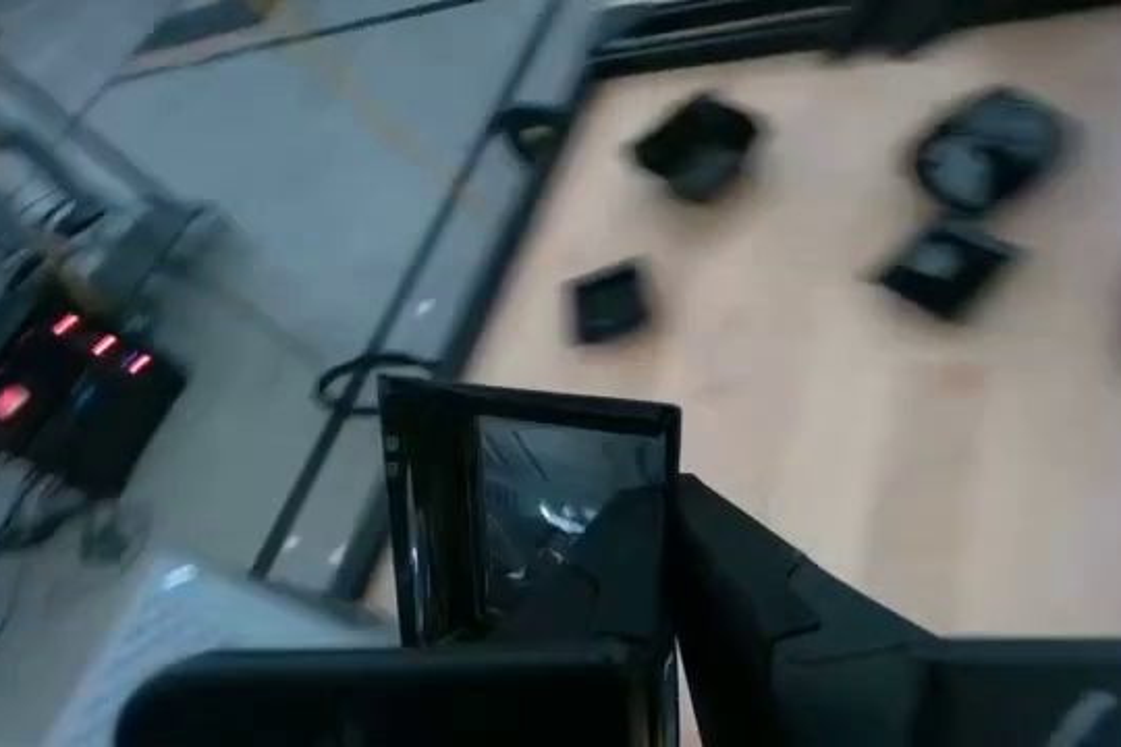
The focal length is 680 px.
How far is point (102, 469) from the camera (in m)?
2.010
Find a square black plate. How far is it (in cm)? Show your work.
Location: (943, 268)
Edges: (914, 302), (981, 230)
Apparent size = sqrt((981 - 914)**2 + (302 - 230)**2) = 98 px
Real size ~ 5.8 cm
Distance = focal length * real size / apparent size = 680 * 5.8 / 98 = 40.2 cm
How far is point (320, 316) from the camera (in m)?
2.125
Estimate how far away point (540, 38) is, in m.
2.441
